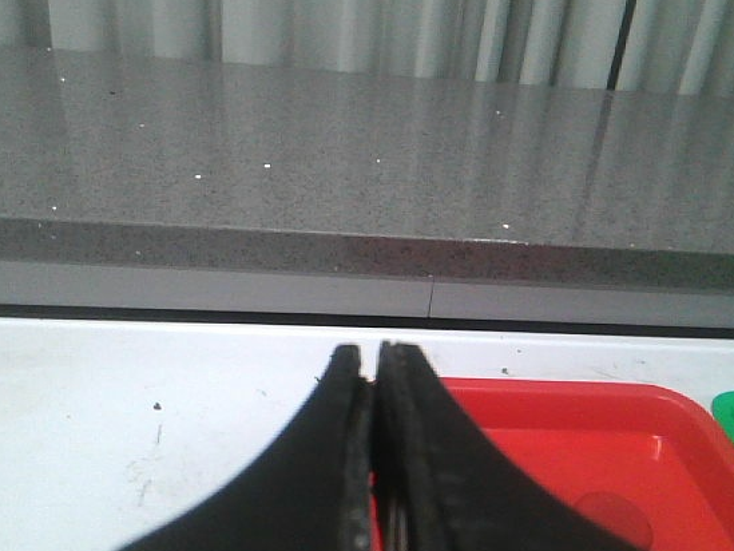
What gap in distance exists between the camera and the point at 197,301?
1.971ft

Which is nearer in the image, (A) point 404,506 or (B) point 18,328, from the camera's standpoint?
(A) point 404,506

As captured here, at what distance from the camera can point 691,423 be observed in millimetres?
477

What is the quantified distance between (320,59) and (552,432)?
85.2 cm

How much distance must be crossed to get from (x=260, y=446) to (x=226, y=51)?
85.1 centimetres

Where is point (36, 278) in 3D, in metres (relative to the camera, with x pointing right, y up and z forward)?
(-0.287, -0.002, 0.583)

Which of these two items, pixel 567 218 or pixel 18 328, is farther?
pixel 567 218

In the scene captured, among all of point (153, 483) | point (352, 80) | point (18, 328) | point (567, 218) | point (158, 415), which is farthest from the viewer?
point (352, 80)

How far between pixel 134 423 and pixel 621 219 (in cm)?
46.8

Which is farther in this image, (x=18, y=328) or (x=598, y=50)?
(x=598, y=50)

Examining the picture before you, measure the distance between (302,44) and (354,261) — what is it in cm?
70.6

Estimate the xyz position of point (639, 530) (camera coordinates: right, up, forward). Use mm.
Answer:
(133, -123, 325)

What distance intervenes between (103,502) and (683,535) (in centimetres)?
36.4

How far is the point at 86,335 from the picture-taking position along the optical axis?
0.575m

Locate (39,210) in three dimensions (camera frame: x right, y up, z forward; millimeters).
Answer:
(-276, 55, 560)

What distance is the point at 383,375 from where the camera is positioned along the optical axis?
0.115m

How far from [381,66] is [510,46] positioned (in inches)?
9.21

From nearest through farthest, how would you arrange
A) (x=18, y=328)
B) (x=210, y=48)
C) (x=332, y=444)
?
(x=332, y=444)
(x=18, y=328)
(x=210, y=48)

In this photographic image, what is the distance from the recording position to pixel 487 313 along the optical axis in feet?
2.026

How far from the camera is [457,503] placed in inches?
2.84

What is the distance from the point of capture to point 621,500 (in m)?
0.340

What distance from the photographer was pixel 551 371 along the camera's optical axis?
1.876ft

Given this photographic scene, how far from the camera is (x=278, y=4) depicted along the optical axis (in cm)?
110.0
